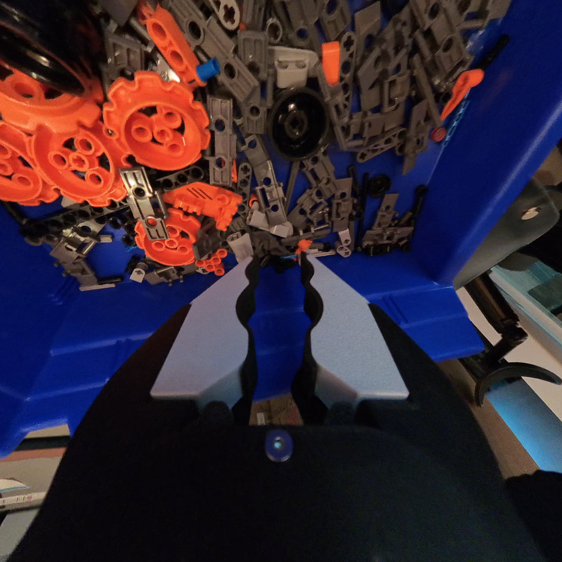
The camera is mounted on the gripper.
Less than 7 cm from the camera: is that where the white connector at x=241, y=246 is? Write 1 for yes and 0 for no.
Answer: 0
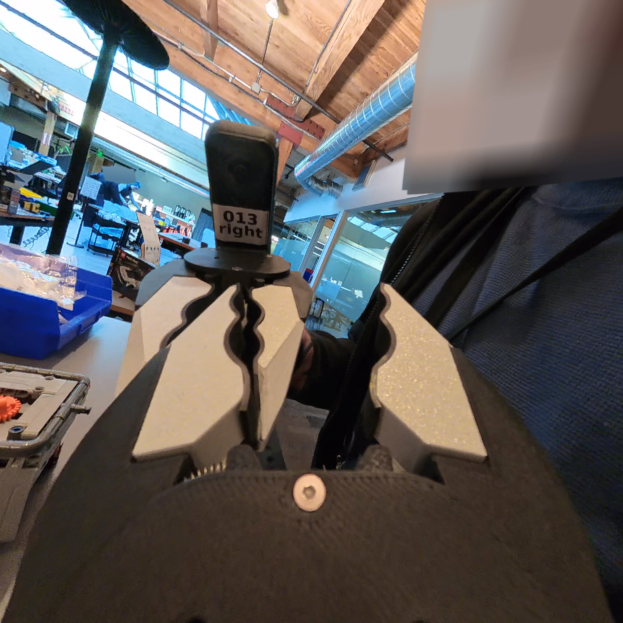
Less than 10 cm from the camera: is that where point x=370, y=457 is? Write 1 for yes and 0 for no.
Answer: 1
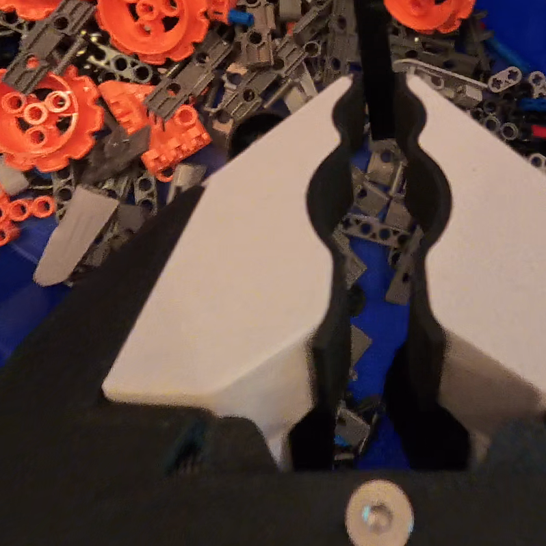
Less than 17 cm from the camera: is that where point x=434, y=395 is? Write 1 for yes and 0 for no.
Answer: 1
